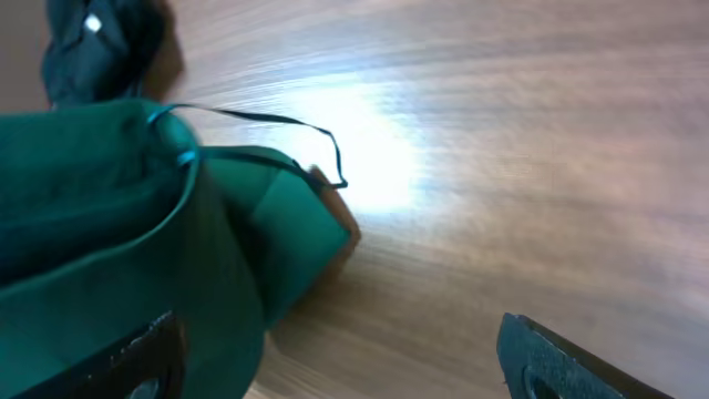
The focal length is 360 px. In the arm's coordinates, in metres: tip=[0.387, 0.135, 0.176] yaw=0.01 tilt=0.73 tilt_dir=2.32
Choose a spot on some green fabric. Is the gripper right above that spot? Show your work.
Green fabric: at (259, 200)
Going straight down, the gripper lands at: (487, 268)
Gap right in the picture ≈ -0.205 m
Gap up in the picture ≈ 0.053 m
Picture right, in the arm's axes = (cos(yaw), sin(yaw)) = (cos(0.01), sin(0.01)) = (1.000, 0.010)
Picture up, in the arm's axes = (-sin(yaw), cos(yaw)) = (-0.010, 1.000)
Move = gap right × picture right + gap up × picture up = -0.205 × (1.000, 0.010) + 0.053 × (-0.010, 1.000) = (-0.206, 0.051) m
Goal = tip + move = (0.387, 0.135) + (-0.206, 0.051) = (0.181, 0.186) m
Distance to move = √((-0.206)² + 0.051²) = 0.212 m
Lined up (within 0.02 m)? 0.212 ≥ 0.02, so no
